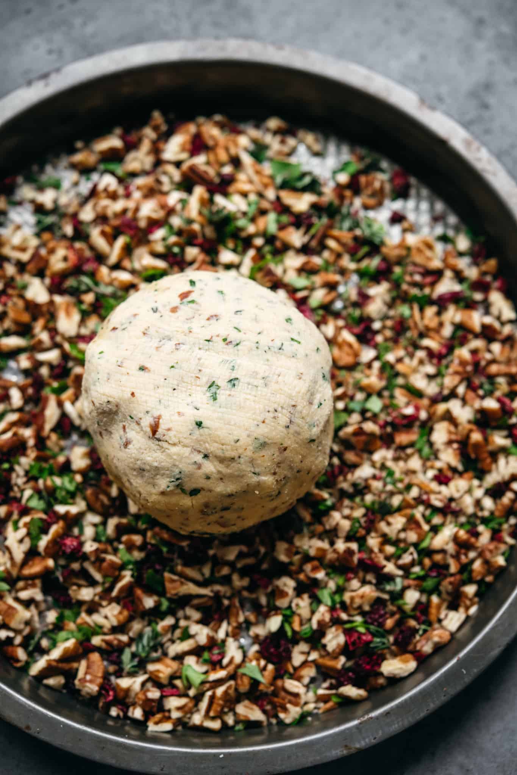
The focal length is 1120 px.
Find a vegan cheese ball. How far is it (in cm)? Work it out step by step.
Pixel: (208, 401)
Endpoints: (150, 285), (269, 518)
Apparent size = √((269 − 150)² + (518 − 285)²) = 262 px
Real size ≈ 9.3 cm
Distance = focal length × real size / apparent size = 1120 × 9.3 / 262 = 39.8 cm
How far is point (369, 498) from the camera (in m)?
0.453
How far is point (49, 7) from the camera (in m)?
0.511
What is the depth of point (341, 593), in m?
0.448
